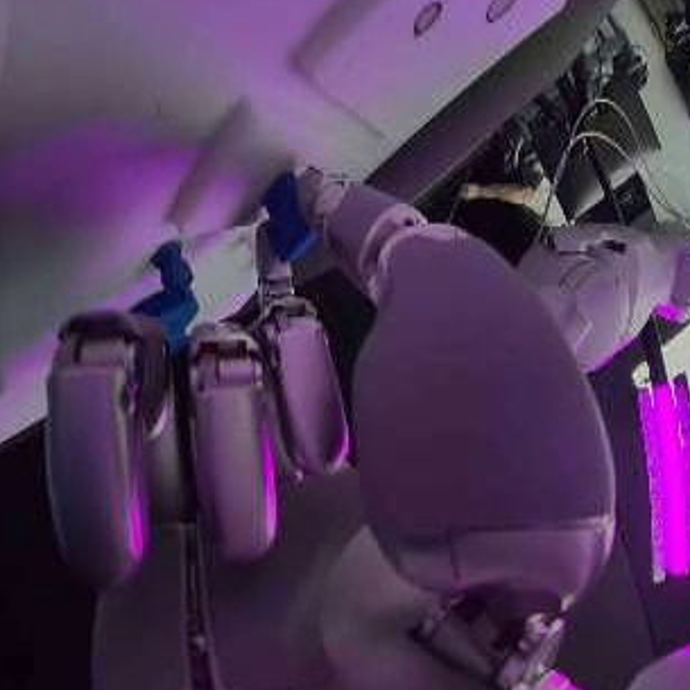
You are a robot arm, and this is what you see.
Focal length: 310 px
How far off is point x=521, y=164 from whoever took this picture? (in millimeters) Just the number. 1175
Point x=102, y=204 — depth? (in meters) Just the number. 0.069
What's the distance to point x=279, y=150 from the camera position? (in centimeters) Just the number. 10.8
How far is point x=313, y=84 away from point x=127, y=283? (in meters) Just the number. 0.105
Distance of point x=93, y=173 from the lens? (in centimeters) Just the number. 5.8
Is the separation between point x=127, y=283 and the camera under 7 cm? no
